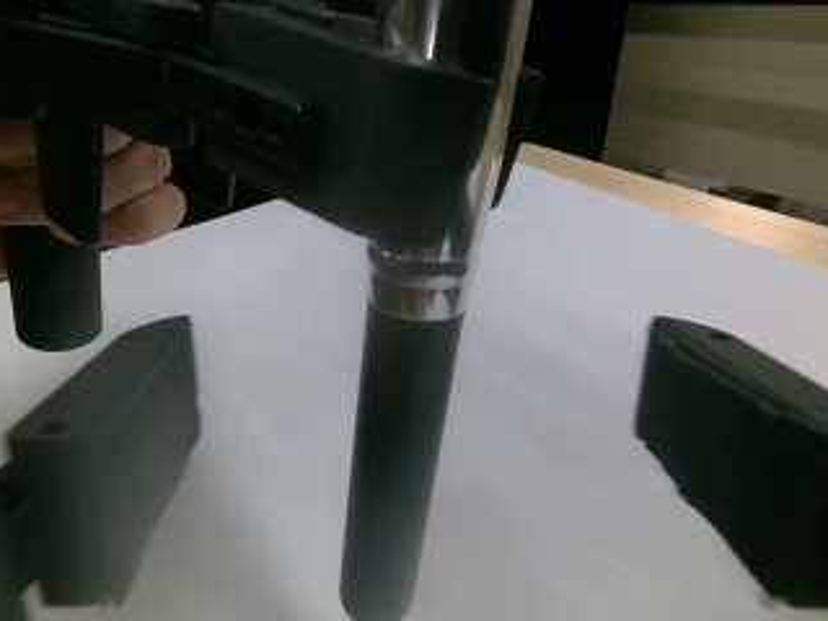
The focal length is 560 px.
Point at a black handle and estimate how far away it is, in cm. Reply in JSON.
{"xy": [410, 353], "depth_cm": 7.4}
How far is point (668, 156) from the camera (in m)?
1.516
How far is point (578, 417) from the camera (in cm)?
25.7
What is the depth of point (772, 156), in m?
1.308
